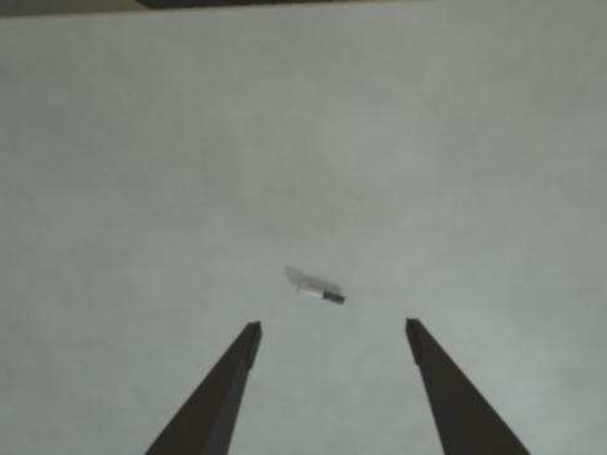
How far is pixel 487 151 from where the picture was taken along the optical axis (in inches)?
8.16

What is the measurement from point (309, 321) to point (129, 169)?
0.190 m

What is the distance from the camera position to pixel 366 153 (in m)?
0.218

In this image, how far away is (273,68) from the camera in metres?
0.203

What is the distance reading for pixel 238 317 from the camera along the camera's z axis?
28.7 cm

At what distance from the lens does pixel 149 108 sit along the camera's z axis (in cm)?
22.2

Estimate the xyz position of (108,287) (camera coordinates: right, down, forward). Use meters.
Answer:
(-0.166, 0.052, 0.285)

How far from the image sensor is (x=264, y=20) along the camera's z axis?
19.3cm

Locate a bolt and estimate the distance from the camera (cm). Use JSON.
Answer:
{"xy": [319, 293], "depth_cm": 25.7}

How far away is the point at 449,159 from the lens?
8.38 inches

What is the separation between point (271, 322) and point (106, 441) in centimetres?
25.7

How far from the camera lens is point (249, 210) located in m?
0.244

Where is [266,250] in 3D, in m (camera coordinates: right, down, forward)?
(-0.029, 0.019, 0.257)

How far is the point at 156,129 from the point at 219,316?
0.164 m

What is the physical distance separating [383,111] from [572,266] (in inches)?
8.39
